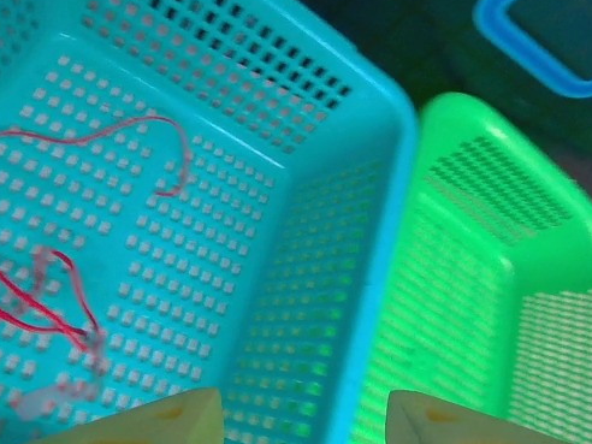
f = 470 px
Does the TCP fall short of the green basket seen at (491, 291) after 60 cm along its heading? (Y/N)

N

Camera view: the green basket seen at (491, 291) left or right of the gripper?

Right

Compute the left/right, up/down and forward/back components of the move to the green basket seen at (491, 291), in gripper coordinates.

Right by 18.7 cm, down by 18.7 cm and forward by 33.3 cm

